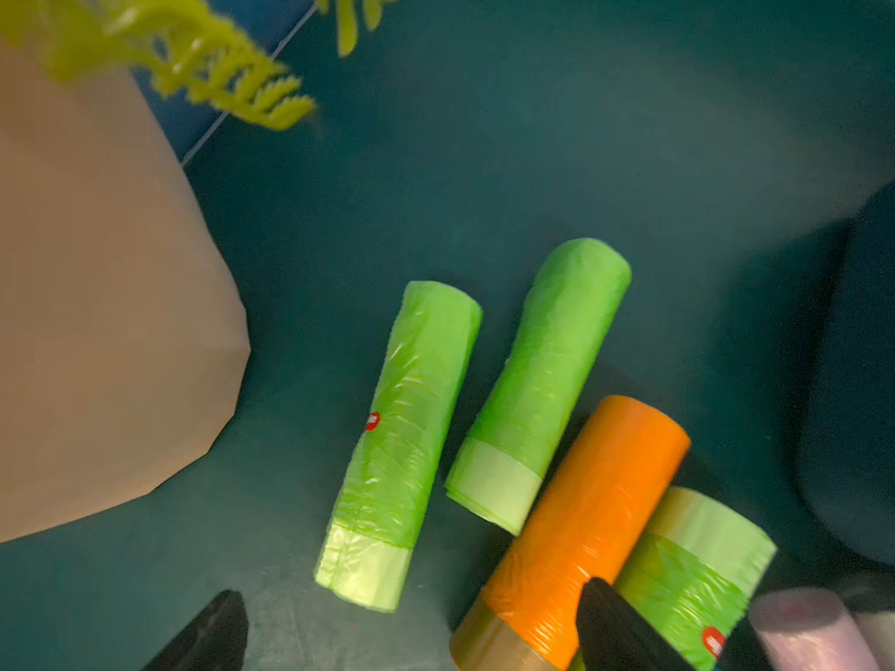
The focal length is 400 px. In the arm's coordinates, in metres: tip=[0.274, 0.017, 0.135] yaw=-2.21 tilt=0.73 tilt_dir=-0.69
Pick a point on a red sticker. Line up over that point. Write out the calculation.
Red sticker: at (713, 639)
Spot straight below the gripper: (397, 537)
Error right in the image: about 0.134 m
Error up in the image: about -0.038 m
Image right, in the arm's axes = (cos(yaw), sin(yaw)) = (cos(-2.21), sin(-2.21)) = (-0.597, -0.803)
Image up, in the arm's axes = (-sin(yaw), cos(yaw)) = (0.803, -0.597)
Move = error right * image right + error up * image up = 0.134 * (-0.597, -0.803) + (-0.038) * (0.803, -0.597) = (-0.111, -0.085) m
Target = tip + move = (0.274, 0.017) + (-0.111, -0.085) = (0.163, -0.068) m
Length of the move = sqrt((-0.111)^2 + (-0.085)^2) = 0.140 m
Already lined up (within 0.02 m)? 0.140 >= 0.02, so no
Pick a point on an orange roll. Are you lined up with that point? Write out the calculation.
Orange roll: at (599, 501)
Spot straight below the gripper: (397, 537)
Error right in the image: about 0.094 m
Error up in the image: about 0.015 m
Image right, in the arm's axes = (cos(yaw), sin(yaw)) = (cos(-2.21), sin(-2.21)) = (-0.597, -0.803)
Image up, in the arm's axes = (-sin(yaw), cos(yaw)) = (0.803, -0.597)
Move = error right * image right + error up * image up = 0.094 * (-0.597, -0.803) + 0.015 * (0.803, -0.597) = (-0.044, -0.084) m
Target = tip + move = (0.274, 0.017) + (-0.044, -0.084) = (0.230, -0.067) m
Length of the move = sqrt((-0.044)^2 + (-0.084)^2) = 0.095 m
Lined up (within 0.02 m)? 0.095 >= 0.02, so no
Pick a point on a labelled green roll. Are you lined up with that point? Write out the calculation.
Labelled green roll: at (701, 555)
Spot straight below the gripper: (397, 537)
Error right in the image: about 0.133 m
Error up in the image: about -0.006 m
Image right, in the arm's axes = (cos(yaw), sin(yaw)) = (cos(-2.21), sin(-2.21)) = (-0.597, -0.803)
Image up, in the arm's axes = (-sin(yaw), cos(yaw)) = (0.803, -0.597)
Move = error right * image right + error up * image up = 0.133 * (-0.597, -0.803) + (-0.006) * (0.803, -0.597) = (-0.084, -0.103) m
Target = tip + move = (0.274, 0.017) + (-0.084, -0.103) = (0.190, -0.086) m
Length of the move = sqrt((-0.084)^2 + (-0.103)^2) = 0.133 m
Lined up (within 0.02 m)? 0.133 >= 0.02, so no
